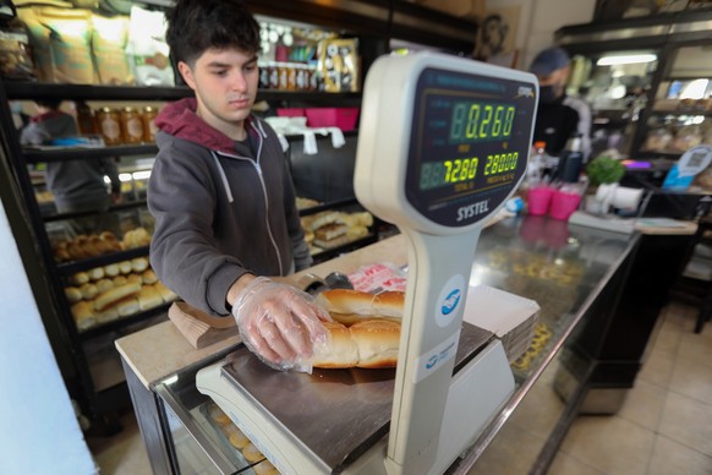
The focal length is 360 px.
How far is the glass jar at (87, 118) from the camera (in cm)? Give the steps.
Opposite edges: (82, 100), (88, 135)
True span ~ 18.4 cm
Apparent span = sqrt((88 - 82)**2 + (135 - 100)**2) = 36 px
Depth = focal length * true span / apparent span = 360 * 18.4 / 36 = 184.0 cm
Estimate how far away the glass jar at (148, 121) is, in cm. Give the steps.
Opposite edges: (150, 105), (147, 142)
True span ~ 20.2 cm
Apparent span = sqrt((150 - 147)**2 + (142 - 105)**2) = 37 px
Depth = focal length * true span / apparent span = 360 * 20.2 / 37 = 196.5 cm
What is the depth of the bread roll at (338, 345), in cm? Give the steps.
Opposite edges: (311, 358), (359, 358)
True span ~ 8.4 cm
Apparent span = 359 - 311 = 48 px
Depth = focal length * true span / apparent span = 360 * 8.4 / 48 = 63.0 cm
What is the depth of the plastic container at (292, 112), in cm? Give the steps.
Opposite edges: (276, 112), (305, 112)
True span ~ 21.6 cm
Apparent span = 305 - 276 = 29 px
Depth = focal length * true span / apparent span = 360 * 21.6 / 29 = 268.1 cm
